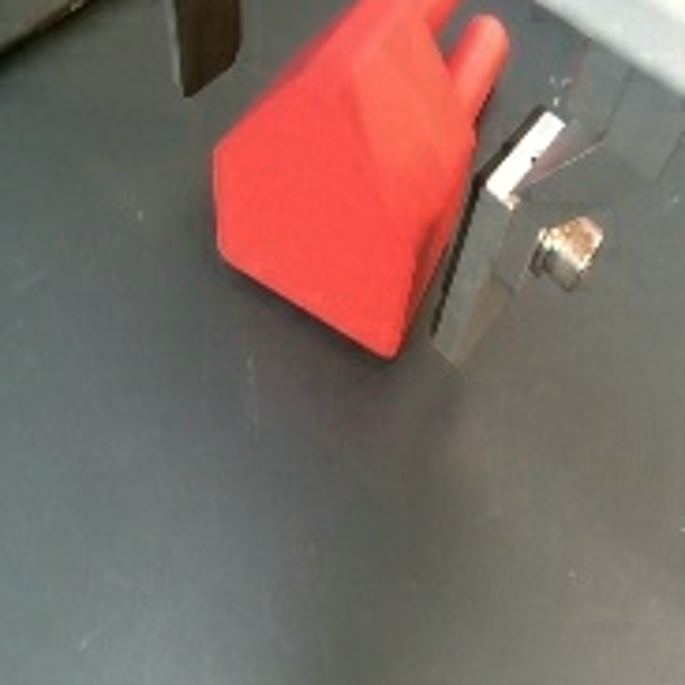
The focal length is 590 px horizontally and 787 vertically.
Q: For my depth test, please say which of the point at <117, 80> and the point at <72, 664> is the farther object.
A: point at <117, 80>
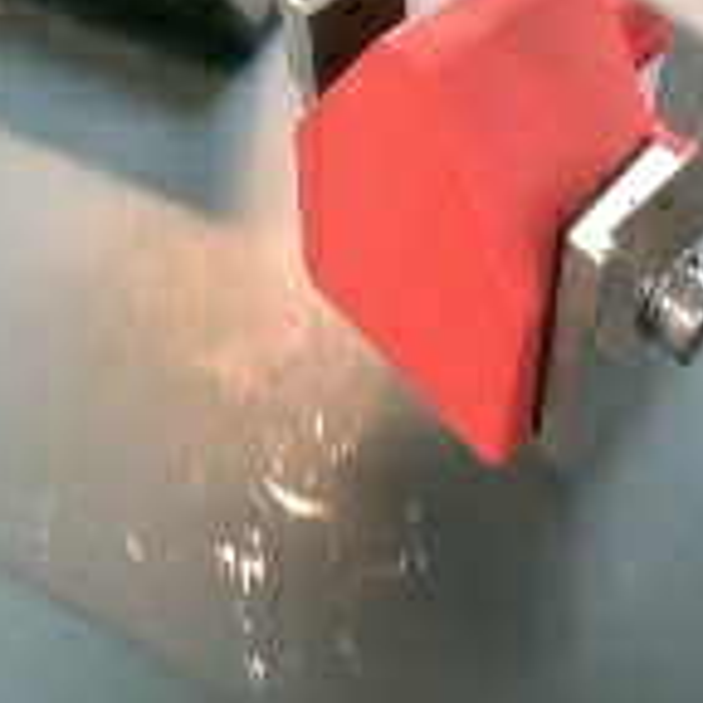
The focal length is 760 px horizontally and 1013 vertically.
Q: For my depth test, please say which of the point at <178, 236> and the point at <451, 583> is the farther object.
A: point at <178, 236>
